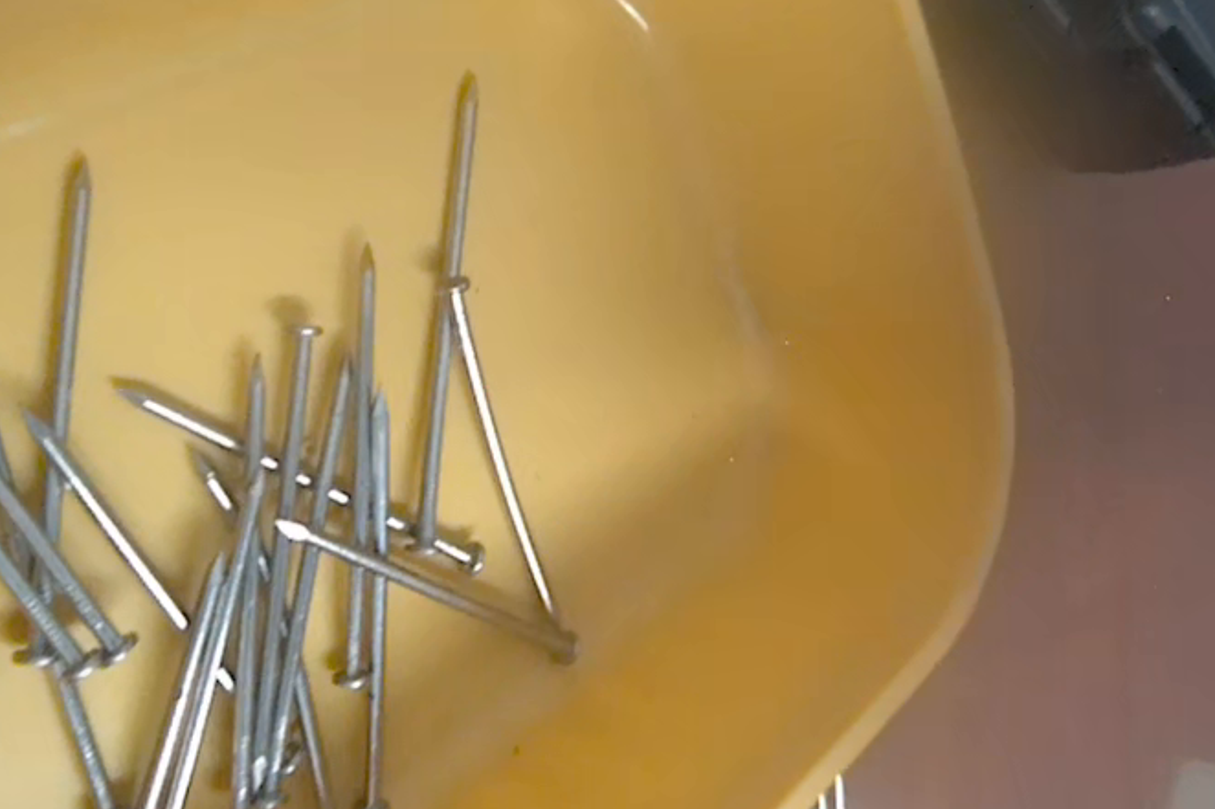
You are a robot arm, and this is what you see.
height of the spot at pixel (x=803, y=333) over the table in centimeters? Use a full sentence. The spot at pixel (x=803, y=333) is 1.8 cm above the table.
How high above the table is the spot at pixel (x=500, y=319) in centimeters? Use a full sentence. Relative to the table, the height of the spot at pixel (x=500, y=319) is 0.0 cm.
